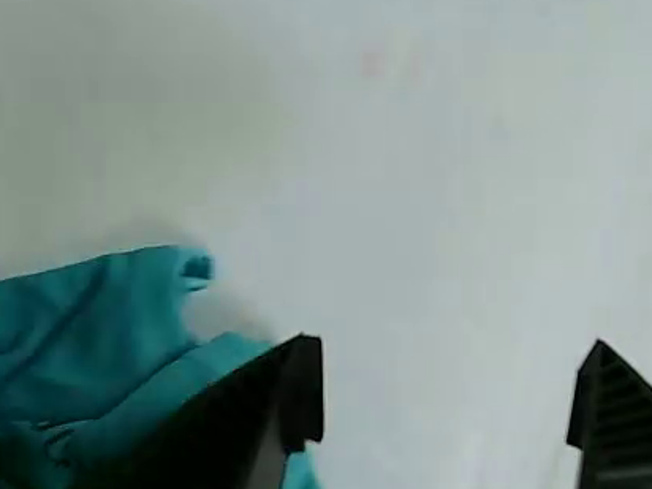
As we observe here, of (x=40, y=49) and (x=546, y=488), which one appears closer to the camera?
(x=546, y=488)

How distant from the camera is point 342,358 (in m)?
0.258

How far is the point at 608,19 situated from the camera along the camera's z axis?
0.912ft

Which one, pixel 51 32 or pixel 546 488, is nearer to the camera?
pixel 546 488

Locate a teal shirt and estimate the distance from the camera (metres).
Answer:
(76, 334), 0.246 metres

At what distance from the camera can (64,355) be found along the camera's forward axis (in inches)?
9.64

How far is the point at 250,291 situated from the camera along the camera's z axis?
26.4 cm

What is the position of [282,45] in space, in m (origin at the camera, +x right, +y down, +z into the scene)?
(-0.017, -0.078, 0.283)

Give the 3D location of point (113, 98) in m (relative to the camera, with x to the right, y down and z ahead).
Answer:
(-0.082, -0.056, 0.283)

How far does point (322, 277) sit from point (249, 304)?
1.12 inches

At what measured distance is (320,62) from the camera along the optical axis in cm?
28.1

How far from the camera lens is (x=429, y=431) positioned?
0.823 feet

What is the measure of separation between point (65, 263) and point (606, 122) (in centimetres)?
21.0

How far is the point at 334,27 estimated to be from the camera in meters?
0.283

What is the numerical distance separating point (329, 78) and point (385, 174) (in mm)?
44

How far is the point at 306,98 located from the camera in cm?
27.8

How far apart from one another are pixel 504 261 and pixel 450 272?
0.020 metres
